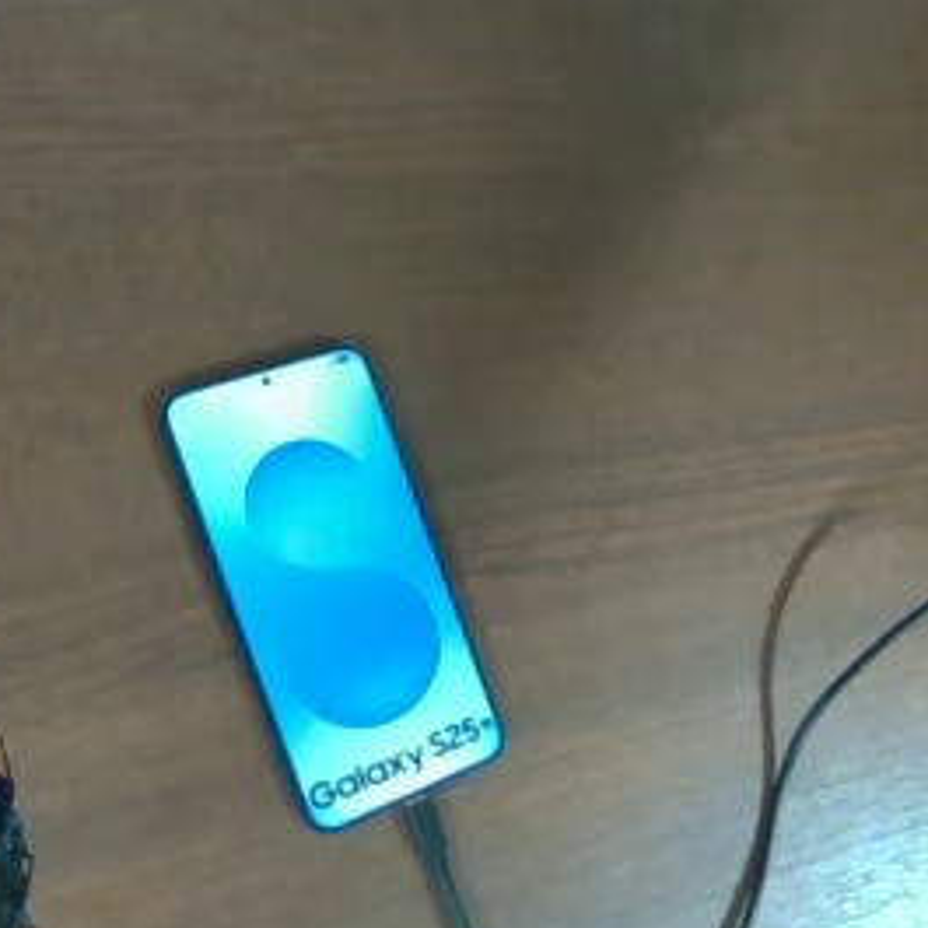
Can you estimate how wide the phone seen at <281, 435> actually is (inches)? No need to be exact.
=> 3in
